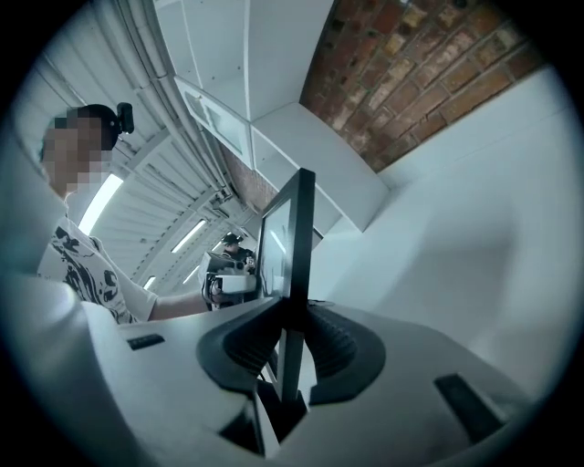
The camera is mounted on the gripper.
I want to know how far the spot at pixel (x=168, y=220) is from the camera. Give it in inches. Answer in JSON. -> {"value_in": 97}
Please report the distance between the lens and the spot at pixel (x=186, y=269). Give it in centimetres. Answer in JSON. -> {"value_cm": 374}
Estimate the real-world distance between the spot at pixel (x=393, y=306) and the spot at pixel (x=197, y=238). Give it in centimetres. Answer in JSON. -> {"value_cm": 509}
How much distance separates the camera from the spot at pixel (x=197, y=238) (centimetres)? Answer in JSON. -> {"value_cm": 404}
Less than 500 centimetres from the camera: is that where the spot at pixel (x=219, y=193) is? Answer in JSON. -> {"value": true}
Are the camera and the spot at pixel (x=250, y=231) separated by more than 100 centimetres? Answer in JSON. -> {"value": true}
